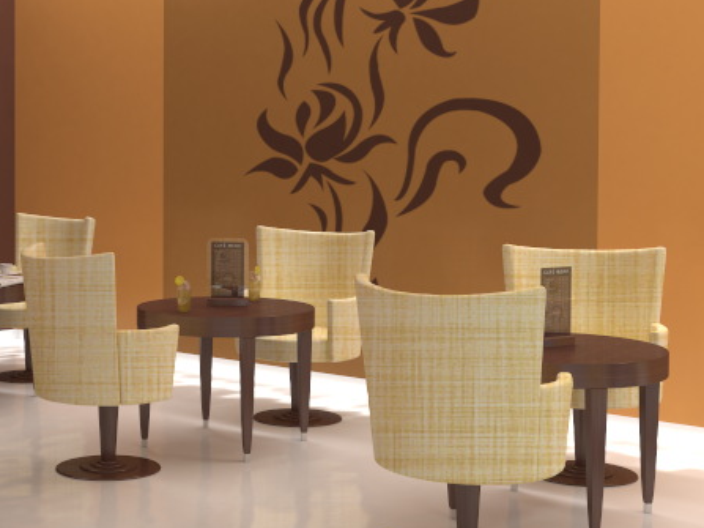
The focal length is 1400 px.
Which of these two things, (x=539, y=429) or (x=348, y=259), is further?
(x=348, y=259)

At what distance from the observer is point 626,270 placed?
6.68 m

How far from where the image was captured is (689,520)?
5.76 metres

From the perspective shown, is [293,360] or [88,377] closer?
[88,377]

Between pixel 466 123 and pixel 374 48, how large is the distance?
2.52 ft

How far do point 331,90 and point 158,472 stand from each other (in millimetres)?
2909

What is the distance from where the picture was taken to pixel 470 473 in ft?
15.7

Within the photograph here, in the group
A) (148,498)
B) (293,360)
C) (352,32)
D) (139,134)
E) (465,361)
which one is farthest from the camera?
(139,134)

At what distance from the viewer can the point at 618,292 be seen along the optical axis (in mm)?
6696

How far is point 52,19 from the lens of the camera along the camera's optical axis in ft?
31.9

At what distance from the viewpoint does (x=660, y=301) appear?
6.55 m

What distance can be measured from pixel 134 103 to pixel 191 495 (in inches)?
159

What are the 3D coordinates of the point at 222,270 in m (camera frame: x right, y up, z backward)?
(-0.64, -0.03, -6.89)

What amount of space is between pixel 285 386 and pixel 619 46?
2881 mm

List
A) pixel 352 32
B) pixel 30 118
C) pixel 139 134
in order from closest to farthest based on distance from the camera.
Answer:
pixel 352 32, pixel 139 134, pixel 30 118

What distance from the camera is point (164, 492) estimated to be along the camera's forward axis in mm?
5947

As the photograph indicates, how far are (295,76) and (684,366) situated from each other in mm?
2877

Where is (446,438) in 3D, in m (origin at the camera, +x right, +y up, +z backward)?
(0.31, -0.58, -4.77)

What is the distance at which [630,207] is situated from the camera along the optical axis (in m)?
7.26

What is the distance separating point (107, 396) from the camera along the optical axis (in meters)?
5.98

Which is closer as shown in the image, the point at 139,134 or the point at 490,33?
the point at 490,33

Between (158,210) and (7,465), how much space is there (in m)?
3.16

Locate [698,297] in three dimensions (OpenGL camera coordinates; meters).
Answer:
(1.68, -0.15, -7.08)
